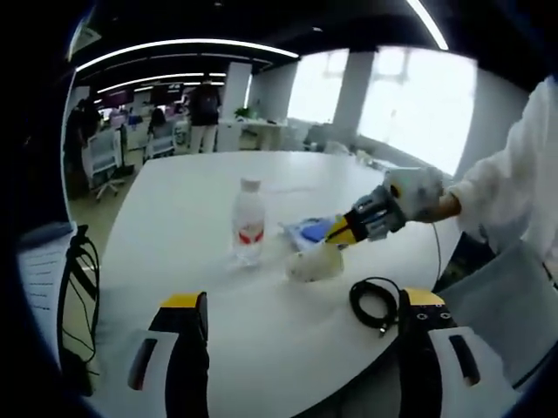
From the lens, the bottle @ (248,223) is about 298 mm away.
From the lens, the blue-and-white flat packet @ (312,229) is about 488 mm away.
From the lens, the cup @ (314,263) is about 294 mm away.
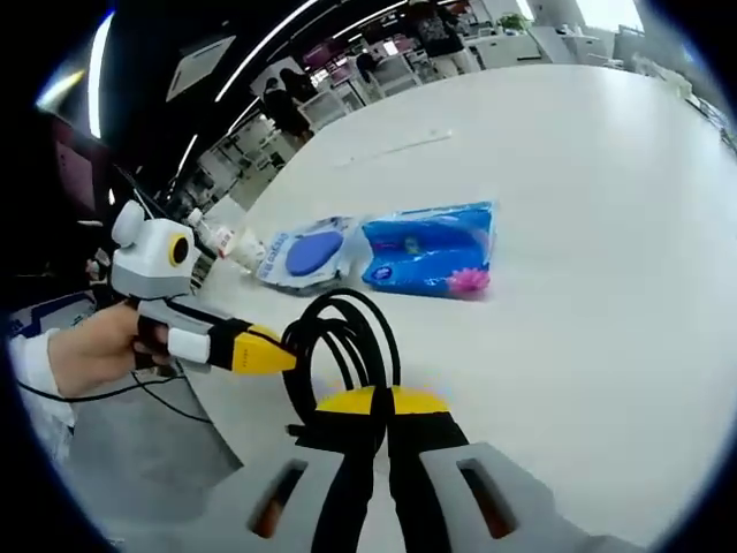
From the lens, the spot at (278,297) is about 344 mm away.
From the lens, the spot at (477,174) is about 276 mm away.
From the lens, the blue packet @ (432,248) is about 230 mm away.
